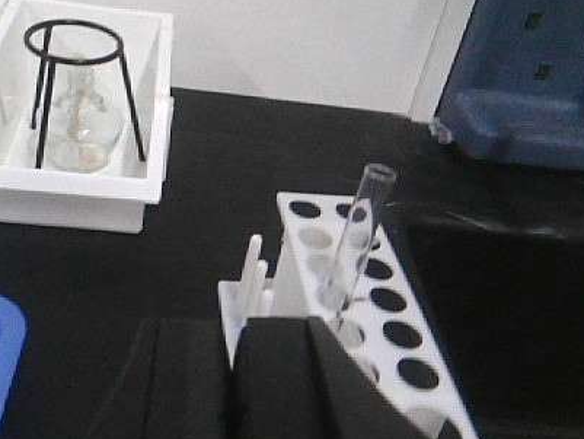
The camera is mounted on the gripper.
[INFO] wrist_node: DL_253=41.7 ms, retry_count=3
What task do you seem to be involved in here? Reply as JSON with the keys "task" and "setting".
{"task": "handling labware, possibly placing or picking up a test tube at a rack", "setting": "a dark lab bench"}
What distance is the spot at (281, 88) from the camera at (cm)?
83.0 centimetres
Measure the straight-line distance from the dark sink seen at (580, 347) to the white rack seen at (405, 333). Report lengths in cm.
34.8 centimetres
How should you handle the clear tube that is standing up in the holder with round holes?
Grip it gently near the top and lift it straight up, since it looks like it could break.
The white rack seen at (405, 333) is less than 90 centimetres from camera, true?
yep
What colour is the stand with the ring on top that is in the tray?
The stand with the ring on top is black.
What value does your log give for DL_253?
The log gives DL_253 as 41.7 ms.
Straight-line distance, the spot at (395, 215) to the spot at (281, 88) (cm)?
23.1 centimetres
